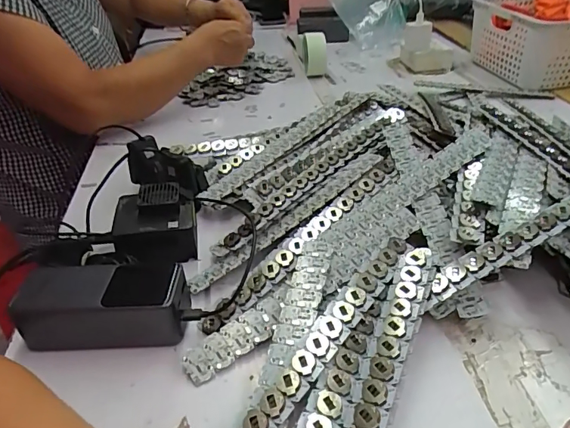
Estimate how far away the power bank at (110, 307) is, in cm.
37.3
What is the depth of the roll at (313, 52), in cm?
88.7
